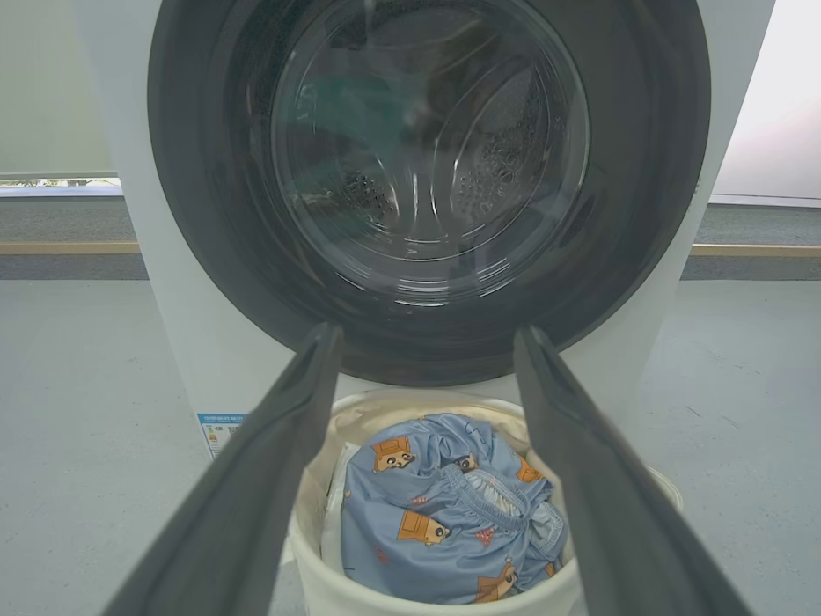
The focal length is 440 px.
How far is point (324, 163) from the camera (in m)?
0.451
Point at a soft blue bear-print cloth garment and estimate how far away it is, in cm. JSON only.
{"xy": [455, 529], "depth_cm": 42.3}
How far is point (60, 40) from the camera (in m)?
1.103
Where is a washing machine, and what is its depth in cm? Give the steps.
Pixel: (420, 152)
Endpoints: (132, 219), (700, 219)
Size in the image = 700 - 132 = 568 px
Physical size: about 60.2 cm
Depth = focal length * physical size / size in the image = 440 * 60.2 / 568 = 46.6 cm
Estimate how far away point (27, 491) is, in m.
0.620
